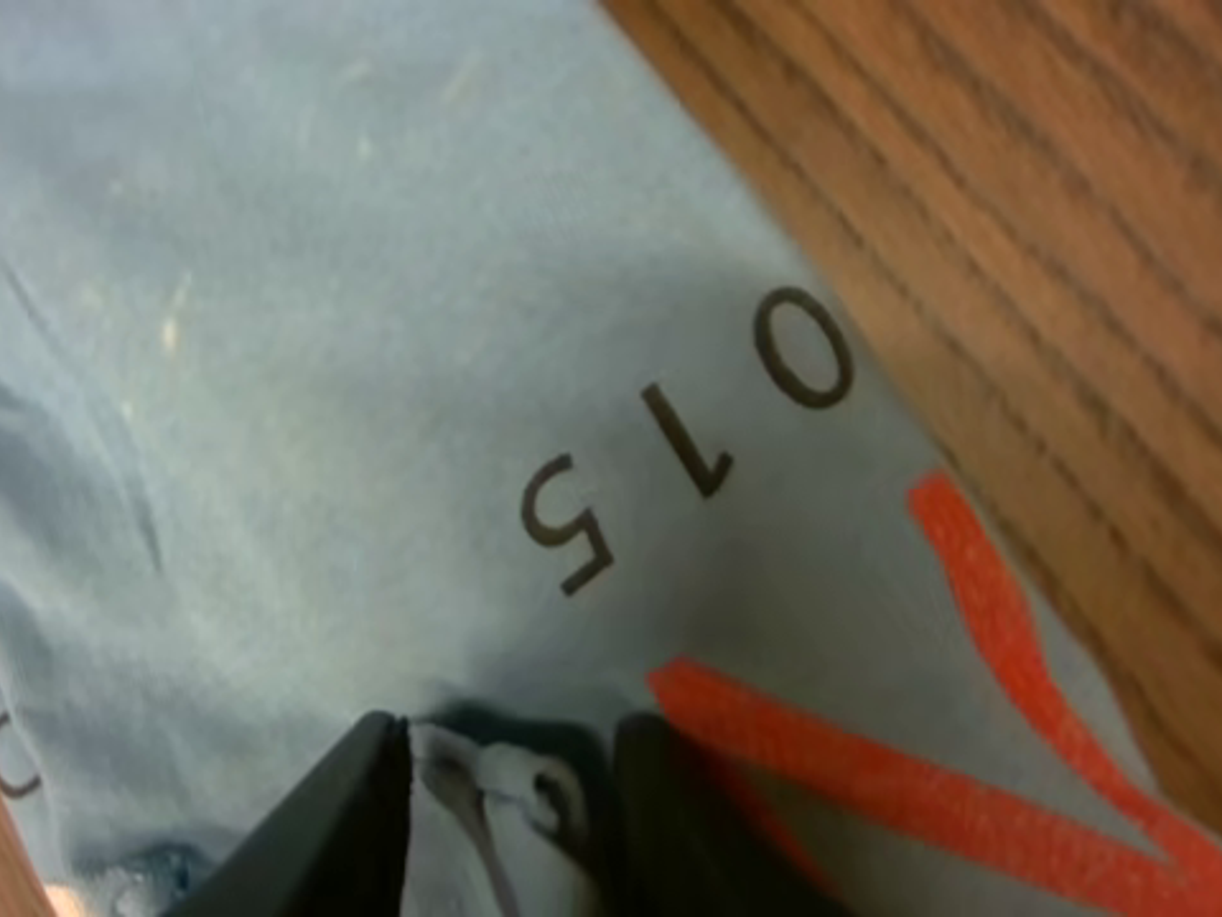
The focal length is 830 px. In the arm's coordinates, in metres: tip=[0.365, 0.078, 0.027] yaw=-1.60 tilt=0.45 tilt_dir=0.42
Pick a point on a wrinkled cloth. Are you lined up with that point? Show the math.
Wrinkled cloth: at (266, 291)
Going straight down, the gripper lands at: (514, 745)
Offset right in the image: about -0.036 m
Offset up in the image: about 0.056 m
Image right, in the arm's axes = (cos(yaw), sin(yaw)) = (cos(-1.60), sin(-1.60)) = (-0.029, -1.000)
Image up, in the arm's axes = (-sin(yaw), cos(yaw)) = (1.000, -0.029)
Move = offset right * image right + offset up * image up = -0.036 * (-0.029, -1.000) + 0.056 * (1.000, -0.029) = (0.057, 0.034) m
Goal = tip + move = (0.365, 0.078) + (0.057, 0.034) = (0.422, 0.112) m
Length of the move = sqrt(0.057^2 + 0.034^2) = 0.066 m
Lined up (within 0.02 m)? 0.066 >= 0.02, so no
